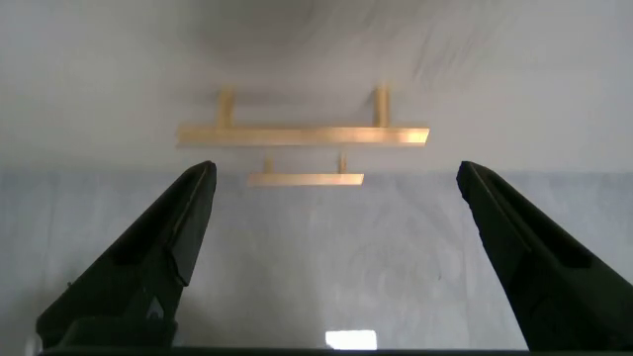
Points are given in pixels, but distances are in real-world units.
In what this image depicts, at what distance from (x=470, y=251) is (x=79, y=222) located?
74.8cm

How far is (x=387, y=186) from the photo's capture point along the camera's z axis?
0.62 meters

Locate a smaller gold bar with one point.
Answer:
(304,178)

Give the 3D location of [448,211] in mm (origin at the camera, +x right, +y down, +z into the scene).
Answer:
(256, 64, 615)

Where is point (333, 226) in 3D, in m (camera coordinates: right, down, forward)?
(0.036, 0.093, 0.606)

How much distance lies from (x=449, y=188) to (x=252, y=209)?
381 mm

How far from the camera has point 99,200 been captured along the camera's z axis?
0.63m

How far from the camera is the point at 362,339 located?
1.868 feet

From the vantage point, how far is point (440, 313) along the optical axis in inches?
22.95

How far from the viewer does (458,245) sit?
60.5 centimetres

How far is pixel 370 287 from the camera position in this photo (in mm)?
588

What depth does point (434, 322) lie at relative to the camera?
57.9cm

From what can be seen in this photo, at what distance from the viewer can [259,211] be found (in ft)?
2.01

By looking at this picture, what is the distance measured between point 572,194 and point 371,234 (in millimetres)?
415

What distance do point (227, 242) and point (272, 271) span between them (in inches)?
3.91
